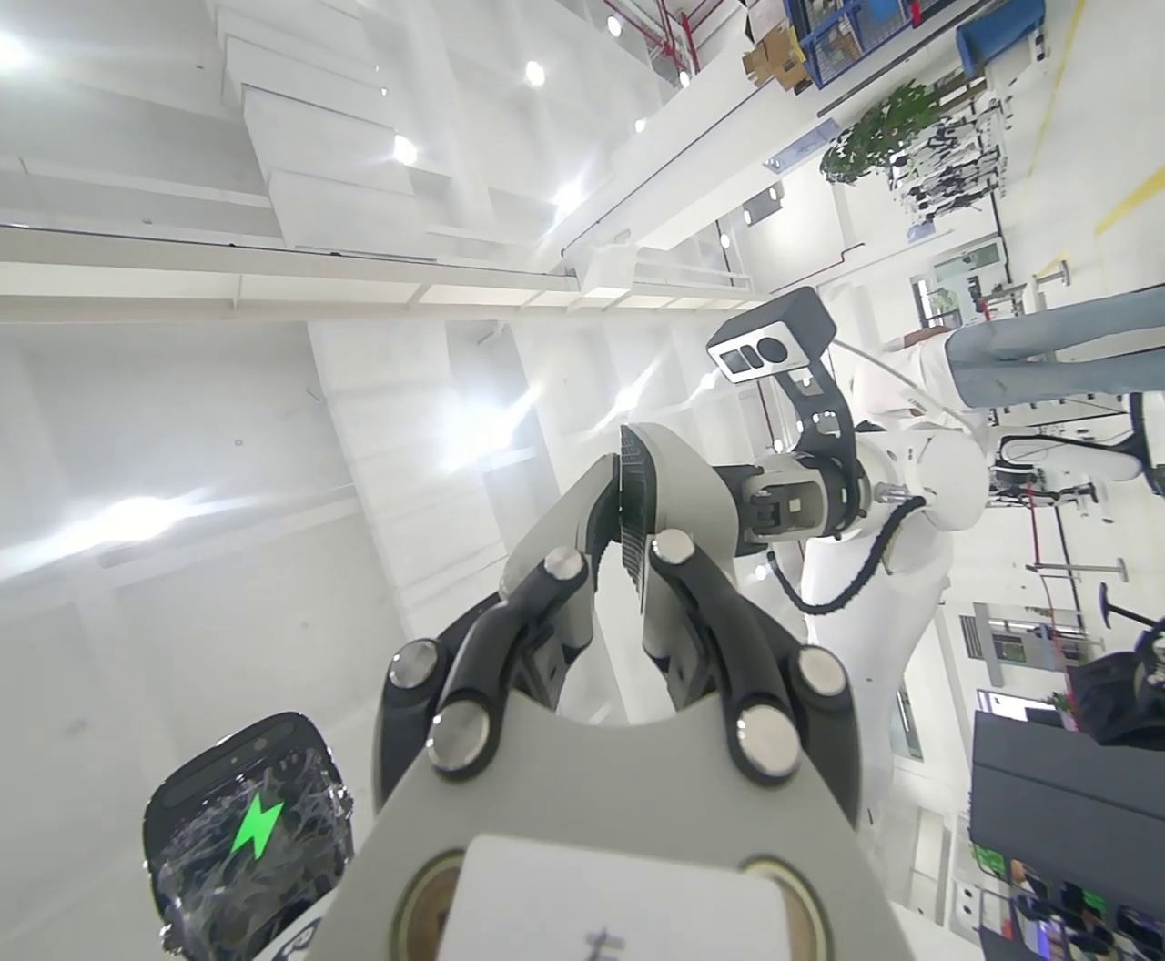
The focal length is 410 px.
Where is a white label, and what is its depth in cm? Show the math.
Location: (528, 899)
Edge pixels: (454, 898), (781, 898)
Apparent span = 781 - 454 = 327 px
Actual span ≈ 3.7 cm
Distance from the camera = focal length · actual span / apparent span = 410 · 3.7 / 327 = 4.6 cm
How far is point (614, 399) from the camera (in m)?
6.320
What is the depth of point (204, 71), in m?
3.477
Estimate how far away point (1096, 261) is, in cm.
312.2
